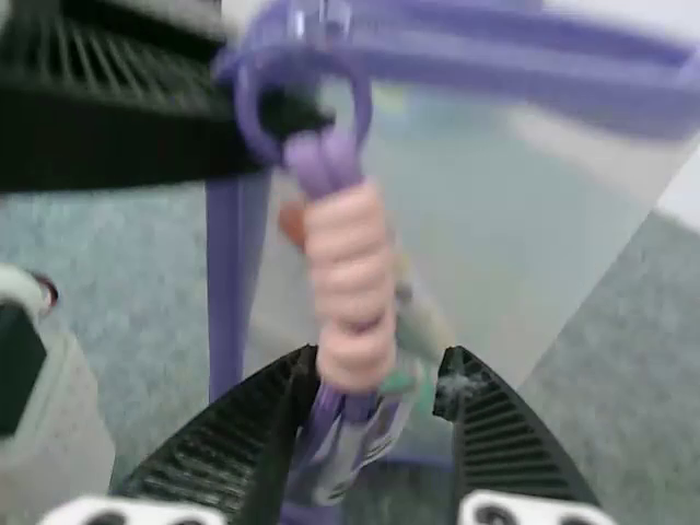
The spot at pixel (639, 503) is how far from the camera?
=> 24.4 cm
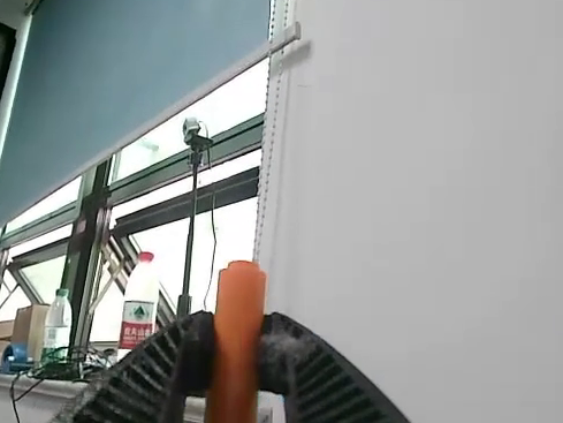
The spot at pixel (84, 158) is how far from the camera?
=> 142.6 cm
